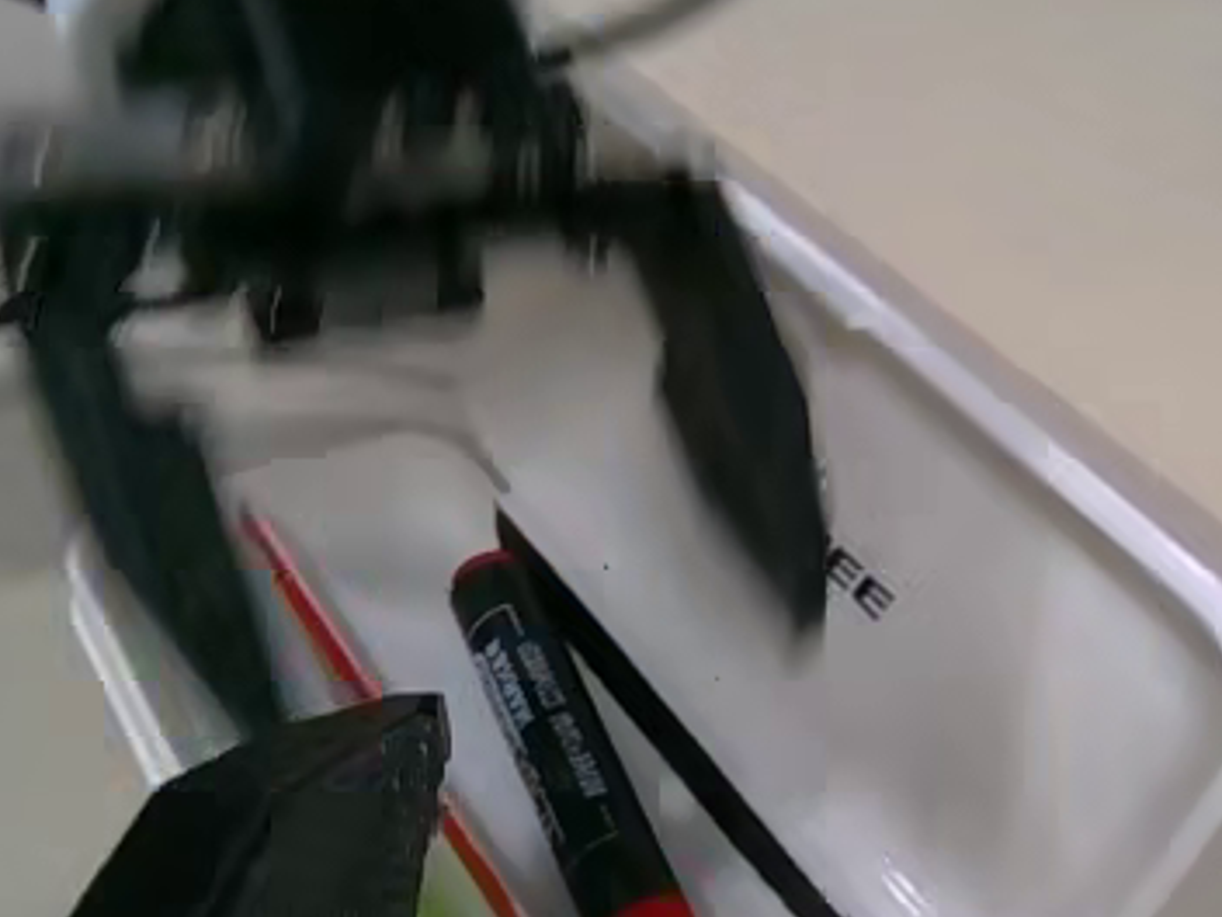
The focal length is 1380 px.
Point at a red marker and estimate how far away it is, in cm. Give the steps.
Position in the image: (591, 821)
Edge pixels: (552, 850), (641, 810)
Apparent span = √((641 - 552)² + (850 - 810)²) = 98 px
Physical span ≈ 1.7 cm
Depth = focal length · physical span / apparent span = 1380 · 1.7 / 98 = 23.9 cm
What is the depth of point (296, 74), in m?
0.162
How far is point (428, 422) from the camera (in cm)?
33.5
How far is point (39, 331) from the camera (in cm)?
16.9
